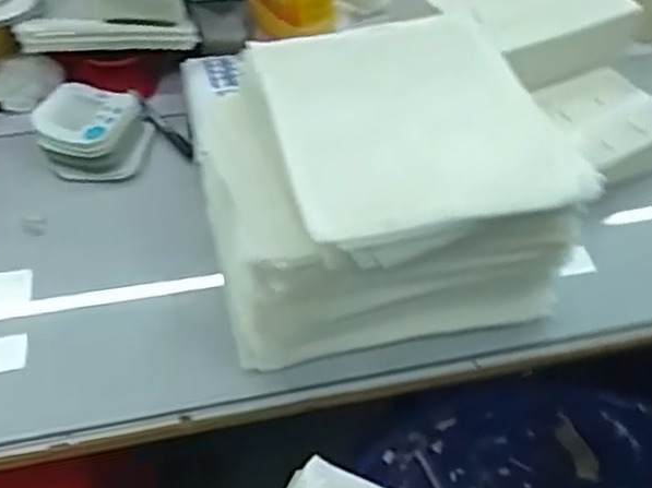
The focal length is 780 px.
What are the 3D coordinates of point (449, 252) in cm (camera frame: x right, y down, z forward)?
(9.9, 0.7, 62.0)

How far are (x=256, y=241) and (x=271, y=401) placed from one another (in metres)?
0.144

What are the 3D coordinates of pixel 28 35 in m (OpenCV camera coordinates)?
(-0.316, -0.222, 0.851)

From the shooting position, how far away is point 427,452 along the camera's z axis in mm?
909

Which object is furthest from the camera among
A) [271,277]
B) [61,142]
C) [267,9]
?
[267,9]

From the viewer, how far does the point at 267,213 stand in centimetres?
63.6

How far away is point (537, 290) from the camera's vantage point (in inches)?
27.12

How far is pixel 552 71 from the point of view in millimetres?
892

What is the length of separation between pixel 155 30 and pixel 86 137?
0.149 metres

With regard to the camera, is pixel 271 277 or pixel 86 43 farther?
pixel 86 43

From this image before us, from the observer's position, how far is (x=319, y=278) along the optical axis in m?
0.611

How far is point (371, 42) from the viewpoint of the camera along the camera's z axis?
709 mm

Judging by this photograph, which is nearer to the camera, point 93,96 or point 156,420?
point 156,420

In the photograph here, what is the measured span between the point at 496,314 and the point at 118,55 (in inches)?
19.99

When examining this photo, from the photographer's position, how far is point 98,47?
86.9 cm

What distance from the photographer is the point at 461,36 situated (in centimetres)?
71.2

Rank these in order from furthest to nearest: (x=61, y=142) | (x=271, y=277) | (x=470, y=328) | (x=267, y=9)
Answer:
1. (x=267, y=9)
2. (x=61, y=142)
3. (x=470, y=328)
4. (x=271, y=277)

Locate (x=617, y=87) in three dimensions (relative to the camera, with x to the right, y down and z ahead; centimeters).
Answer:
(33.4, -17.9, 88.4)

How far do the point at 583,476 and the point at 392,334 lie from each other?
404 mm

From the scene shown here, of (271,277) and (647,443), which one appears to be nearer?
(271,277)

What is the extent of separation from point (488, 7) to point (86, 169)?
18.15 inches

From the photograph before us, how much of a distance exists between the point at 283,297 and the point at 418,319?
134 mm

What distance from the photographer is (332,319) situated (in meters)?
0.642
